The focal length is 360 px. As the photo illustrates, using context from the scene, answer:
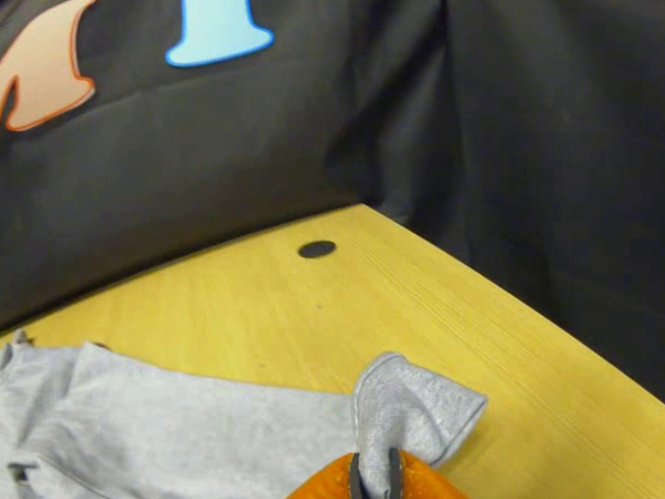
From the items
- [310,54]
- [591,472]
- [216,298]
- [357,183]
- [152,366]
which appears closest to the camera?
[591,472]

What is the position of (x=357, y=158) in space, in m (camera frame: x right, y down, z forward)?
(0.040, -0.184, 0.606)

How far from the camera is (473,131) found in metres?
0.644

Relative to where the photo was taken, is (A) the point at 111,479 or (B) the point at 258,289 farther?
(B) the point at 258,289

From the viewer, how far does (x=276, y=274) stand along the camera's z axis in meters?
0.438

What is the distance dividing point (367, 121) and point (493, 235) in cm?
36.6

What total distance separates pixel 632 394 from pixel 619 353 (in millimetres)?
428

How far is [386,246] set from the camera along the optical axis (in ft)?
1.531

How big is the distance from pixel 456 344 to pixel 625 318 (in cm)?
44.4

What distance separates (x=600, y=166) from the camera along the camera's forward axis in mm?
439

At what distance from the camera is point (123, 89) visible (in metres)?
0.417

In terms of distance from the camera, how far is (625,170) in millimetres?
400

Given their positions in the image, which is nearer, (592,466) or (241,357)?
(592,466)

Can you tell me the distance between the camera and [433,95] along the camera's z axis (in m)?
0.630

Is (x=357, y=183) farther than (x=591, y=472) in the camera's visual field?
Yes

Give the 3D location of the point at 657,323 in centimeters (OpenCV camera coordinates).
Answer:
(54.1, 11.0, 39.7)

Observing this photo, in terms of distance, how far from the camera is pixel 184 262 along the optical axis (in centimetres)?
51.9

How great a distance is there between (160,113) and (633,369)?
942mm

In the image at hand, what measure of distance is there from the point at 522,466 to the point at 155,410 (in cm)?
28.4

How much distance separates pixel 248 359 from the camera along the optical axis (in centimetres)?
30.0

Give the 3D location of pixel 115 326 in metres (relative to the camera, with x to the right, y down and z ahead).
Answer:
(-0.282, 0.096, 0.387)

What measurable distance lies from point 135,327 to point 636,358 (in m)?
0.802

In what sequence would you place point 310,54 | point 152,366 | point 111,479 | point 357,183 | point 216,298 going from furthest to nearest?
point 357,183 > point 310,54 > point 216,298 > point 152,366 > point 111,479
